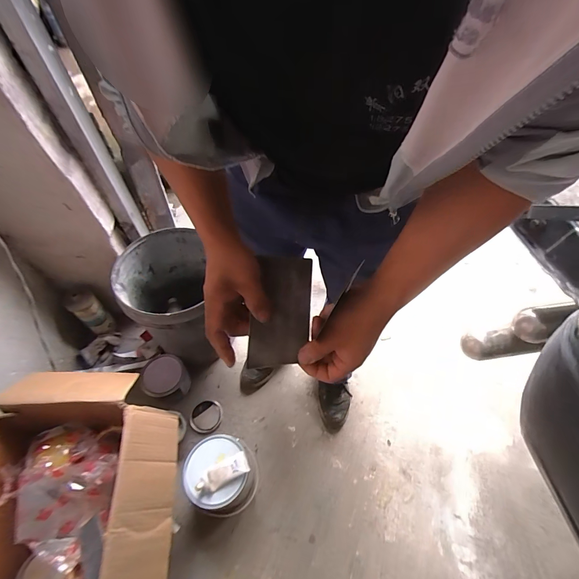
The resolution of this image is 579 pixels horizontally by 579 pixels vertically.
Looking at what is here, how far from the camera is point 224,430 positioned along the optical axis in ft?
3.230

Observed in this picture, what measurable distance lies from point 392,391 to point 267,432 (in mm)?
437

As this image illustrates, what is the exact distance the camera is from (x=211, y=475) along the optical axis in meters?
0.757

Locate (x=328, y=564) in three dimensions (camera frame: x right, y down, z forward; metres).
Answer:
(0.099, 0.698, 0.807)

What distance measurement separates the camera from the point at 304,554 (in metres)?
0.817

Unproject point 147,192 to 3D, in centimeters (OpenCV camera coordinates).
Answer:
(-44.4, -30.3, 99.2)

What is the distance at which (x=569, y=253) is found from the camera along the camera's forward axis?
1.846 ft

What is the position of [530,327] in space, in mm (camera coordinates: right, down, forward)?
(492, 78, 649)

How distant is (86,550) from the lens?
0.630 m

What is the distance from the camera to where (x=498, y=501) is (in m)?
0.882

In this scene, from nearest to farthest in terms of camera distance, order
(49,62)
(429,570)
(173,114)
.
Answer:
(173,114) → (49,62) → (429,570)

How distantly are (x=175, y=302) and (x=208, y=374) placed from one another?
29.4 cm

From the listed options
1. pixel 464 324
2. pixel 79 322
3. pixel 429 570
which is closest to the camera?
pixel 429 570

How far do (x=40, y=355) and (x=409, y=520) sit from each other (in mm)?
1139

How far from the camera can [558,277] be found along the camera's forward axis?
0.575 meters

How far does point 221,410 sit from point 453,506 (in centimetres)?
72.2

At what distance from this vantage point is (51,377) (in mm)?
762

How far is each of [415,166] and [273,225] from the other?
0.353 meters

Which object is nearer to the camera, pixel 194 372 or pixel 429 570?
pixel 429 570

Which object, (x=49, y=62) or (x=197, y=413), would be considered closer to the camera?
(x=49, y=62)

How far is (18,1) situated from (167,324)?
662 mm

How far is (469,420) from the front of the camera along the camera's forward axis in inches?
39.80

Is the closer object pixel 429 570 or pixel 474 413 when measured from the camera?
pixel 429 570
